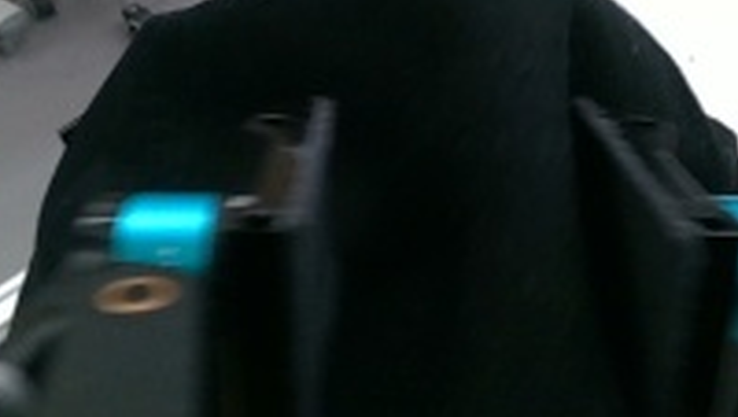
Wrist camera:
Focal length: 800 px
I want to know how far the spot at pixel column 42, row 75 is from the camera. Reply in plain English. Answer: The z-distance from the camera to the spot at pixel column 42, row 75 is 4.6 feet.
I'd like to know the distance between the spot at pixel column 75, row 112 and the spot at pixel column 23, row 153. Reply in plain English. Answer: The 3D distance between the spot at pixel column 75, row 112 and the spot at pixel column 23, row 153 comes to 0.4 feet.
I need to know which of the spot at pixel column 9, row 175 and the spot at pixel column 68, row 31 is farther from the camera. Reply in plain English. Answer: Of the spot at pixel column 9, row 175 and the spot at pixel column 68, row 31, the more distant from the viewpoint is the spot at pixel column 68, row 31.
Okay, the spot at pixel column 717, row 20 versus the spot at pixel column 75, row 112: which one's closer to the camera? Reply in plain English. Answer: Of the two, the spot at pixel column 717, row 20 and the spot at pixel column 75, row 112, the one nearest the camera is the spot at pixel column 717, row 20.
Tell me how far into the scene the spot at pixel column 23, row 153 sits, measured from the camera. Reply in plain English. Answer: Looking through the camera, the spot at pixel column 23, row 153 is about 4.3 feet away.
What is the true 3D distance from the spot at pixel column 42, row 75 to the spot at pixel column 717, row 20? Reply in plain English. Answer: Taking depth into account, the spot at pixel column 42, row 75 and the spot at pixel column 717, row 20 are 3.9 feet apart.
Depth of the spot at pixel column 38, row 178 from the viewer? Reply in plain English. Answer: In this image, the depth of the spot at pixel column 38, row 178 is roughly 4.2 feet.
